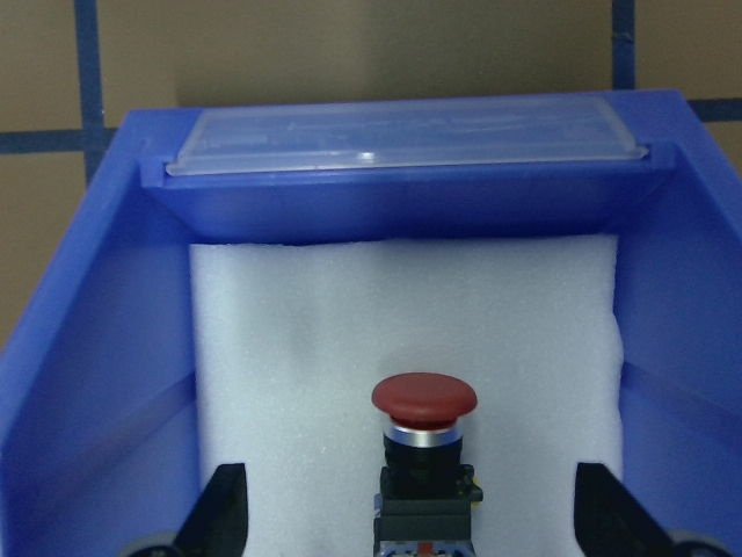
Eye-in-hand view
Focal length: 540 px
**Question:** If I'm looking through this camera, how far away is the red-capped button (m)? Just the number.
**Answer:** 0.195

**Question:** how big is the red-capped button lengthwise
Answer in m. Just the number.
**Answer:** 0.039

